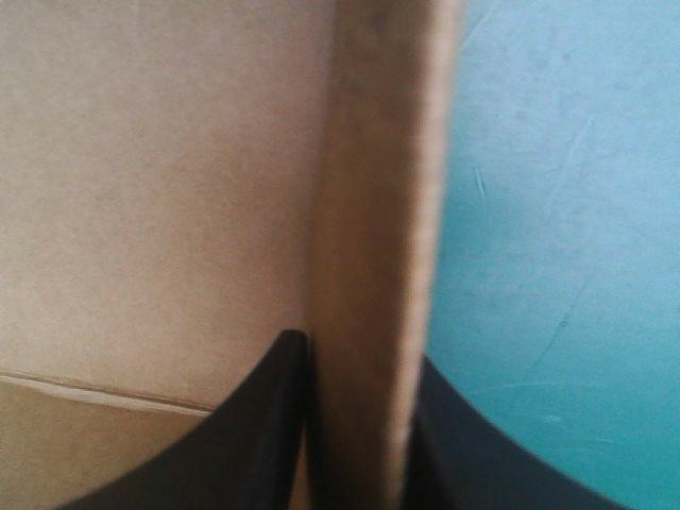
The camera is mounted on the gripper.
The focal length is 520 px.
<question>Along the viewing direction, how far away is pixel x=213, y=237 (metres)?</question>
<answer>0.172 m</answer>
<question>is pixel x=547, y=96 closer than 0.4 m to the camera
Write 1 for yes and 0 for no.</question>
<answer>1</answer>
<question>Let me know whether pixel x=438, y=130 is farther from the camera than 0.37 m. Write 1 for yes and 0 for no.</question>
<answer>0</answer>
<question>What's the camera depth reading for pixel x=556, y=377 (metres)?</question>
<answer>0.177 m</answer>
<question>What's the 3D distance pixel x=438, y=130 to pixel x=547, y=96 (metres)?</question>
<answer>0.034 m</answer>
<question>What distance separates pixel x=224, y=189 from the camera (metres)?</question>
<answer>0.168 m</answer>
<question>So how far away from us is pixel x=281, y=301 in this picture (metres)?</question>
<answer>0.175 m</answer>
